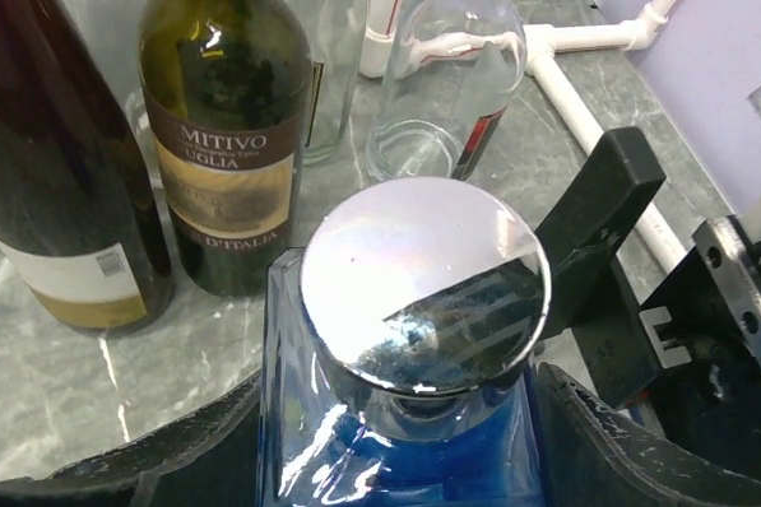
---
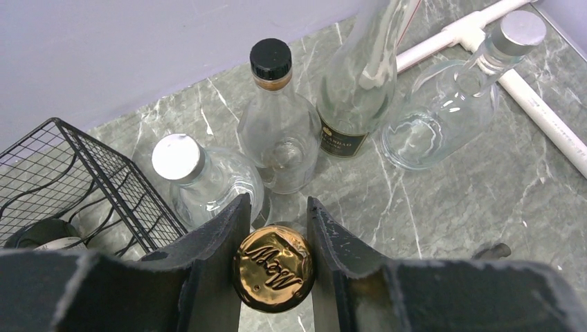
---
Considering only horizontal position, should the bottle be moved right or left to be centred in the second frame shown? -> Left
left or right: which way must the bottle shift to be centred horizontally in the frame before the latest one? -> Right
